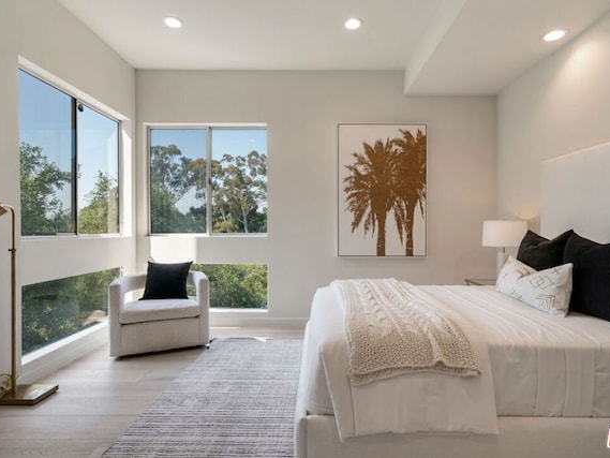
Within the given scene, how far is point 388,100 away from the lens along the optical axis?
12.5ft

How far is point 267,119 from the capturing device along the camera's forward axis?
12.7ft

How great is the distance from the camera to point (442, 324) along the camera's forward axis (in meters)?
1.54

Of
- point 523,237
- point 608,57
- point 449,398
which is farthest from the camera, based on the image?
point 523,237

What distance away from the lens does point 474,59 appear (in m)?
2.96

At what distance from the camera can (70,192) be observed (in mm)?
3098

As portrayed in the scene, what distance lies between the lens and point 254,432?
1.88m

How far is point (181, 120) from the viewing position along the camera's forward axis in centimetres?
391

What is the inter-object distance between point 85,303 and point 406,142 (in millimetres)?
3694

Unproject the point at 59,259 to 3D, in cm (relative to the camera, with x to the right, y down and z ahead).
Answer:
(-203, 25, 285)

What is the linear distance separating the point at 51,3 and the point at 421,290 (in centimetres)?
366

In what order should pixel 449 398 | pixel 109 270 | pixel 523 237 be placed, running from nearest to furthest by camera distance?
pixel 449 398
pixel 523 237
pixel 109 270

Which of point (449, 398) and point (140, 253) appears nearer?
point (449, 398)

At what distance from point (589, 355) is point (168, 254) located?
3.77 metres

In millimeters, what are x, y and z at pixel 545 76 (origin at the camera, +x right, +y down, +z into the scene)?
(2149, -1361, 2929)

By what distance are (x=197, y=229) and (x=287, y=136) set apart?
1518 mm

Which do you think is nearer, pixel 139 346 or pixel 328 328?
pixel 328 328

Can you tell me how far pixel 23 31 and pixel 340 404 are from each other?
10.6 ft

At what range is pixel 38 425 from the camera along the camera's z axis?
2017 millimetres

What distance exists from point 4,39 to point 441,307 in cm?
332

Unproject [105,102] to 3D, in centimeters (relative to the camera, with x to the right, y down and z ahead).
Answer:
(-196, -125, 338)

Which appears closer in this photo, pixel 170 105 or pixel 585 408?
pixel 585 408

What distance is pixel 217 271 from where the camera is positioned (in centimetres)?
403
